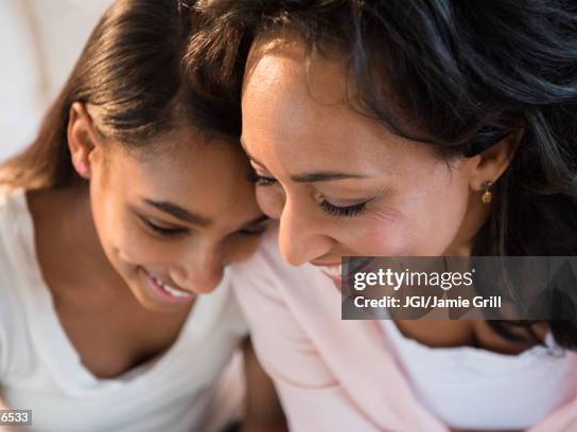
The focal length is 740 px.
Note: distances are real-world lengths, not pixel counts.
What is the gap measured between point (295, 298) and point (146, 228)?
0.75 ft

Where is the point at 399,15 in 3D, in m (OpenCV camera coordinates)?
(0.09, -0.15, 0.57)

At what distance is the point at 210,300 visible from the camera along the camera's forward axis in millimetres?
998

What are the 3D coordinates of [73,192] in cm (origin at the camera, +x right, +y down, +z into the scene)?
(-28, -3, 95)

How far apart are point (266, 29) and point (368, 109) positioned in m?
0.12

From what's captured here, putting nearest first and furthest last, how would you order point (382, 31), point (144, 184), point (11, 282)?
point (382, 31) → point (144, 184) → point (11, 282)

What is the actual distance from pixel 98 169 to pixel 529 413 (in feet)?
1.92

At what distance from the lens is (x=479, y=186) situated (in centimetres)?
71

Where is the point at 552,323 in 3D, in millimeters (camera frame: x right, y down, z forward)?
(300, 122, 839)

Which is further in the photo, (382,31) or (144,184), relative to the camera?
(144,184)

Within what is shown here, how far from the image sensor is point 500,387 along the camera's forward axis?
2.89ft

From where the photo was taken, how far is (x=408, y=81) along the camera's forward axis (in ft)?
1.95

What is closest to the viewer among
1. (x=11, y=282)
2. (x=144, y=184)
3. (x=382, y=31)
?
(x=382, y=31)

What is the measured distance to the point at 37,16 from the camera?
1290 millimetres

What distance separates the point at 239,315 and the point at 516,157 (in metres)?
0.50

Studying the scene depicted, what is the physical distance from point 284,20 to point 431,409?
1.75ft

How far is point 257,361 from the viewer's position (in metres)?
1.13

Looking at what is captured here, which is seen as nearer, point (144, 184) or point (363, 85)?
point (363, 85)

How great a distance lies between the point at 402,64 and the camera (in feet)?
1.92

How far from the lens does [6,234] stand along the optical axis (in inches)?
35.7

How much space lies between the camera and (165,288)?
878 mm

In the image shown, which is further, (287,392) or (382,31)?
(287,392)

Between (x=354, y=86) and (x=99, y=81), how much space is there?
0.32 metres
